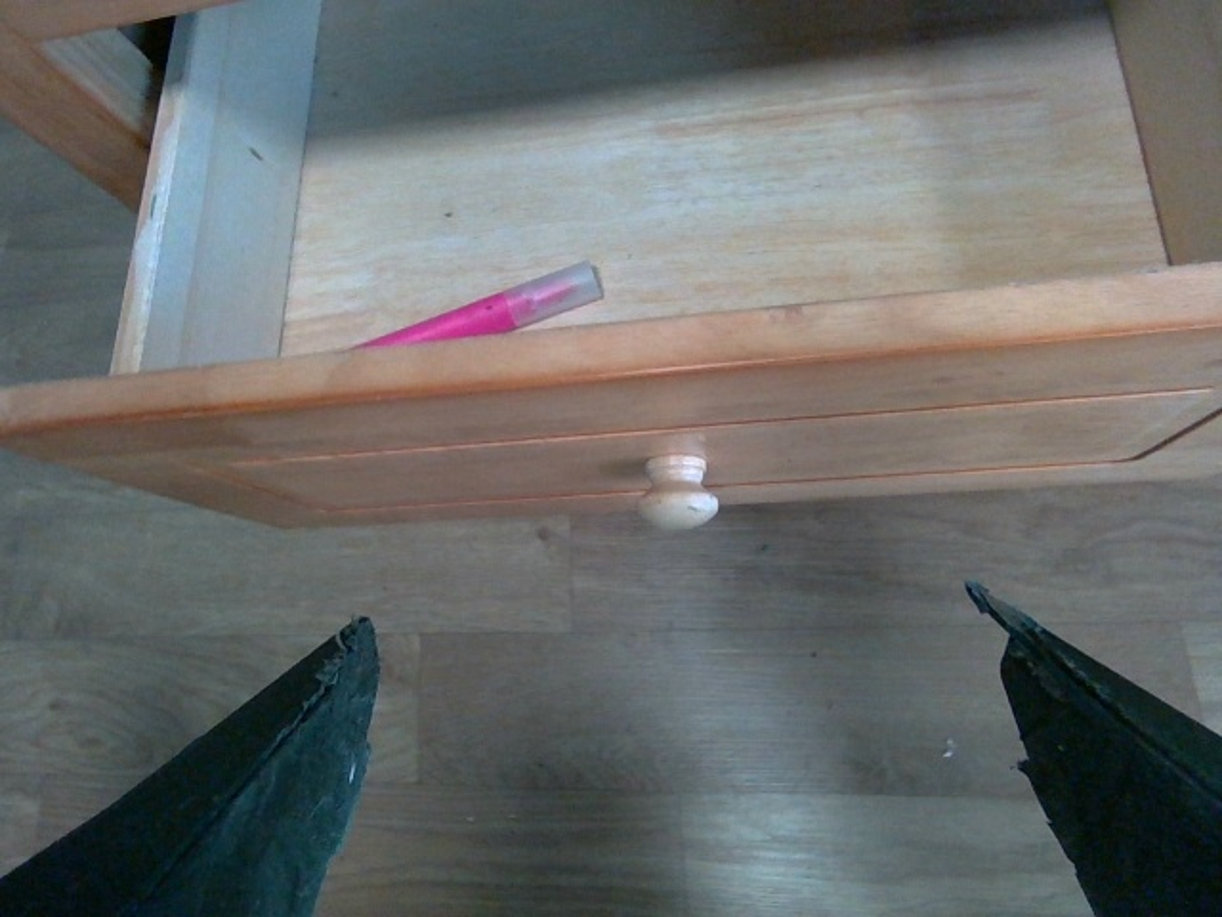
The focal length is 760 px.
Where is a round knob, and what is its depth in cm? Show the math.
Location: (676, 505)
Opposite edges: (677, 455), (677, 530)
Size in pixels = 530 − 455 = 75 px
Real size ≈ 2.3 cm
Distance = focal length × real size ÷ size in pixels = 760 × 2.3 ÷ 75 = 23.3 cm
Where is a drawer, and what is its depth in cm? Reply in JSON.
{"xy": [902, 243], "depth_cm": 28.3}
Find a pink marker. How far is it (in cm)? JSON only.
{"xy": [569, 287], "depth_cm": 28.8}
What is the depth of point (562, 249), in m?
0.31
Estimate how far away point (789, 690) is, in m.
0.53
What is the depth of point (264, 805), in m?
0.07
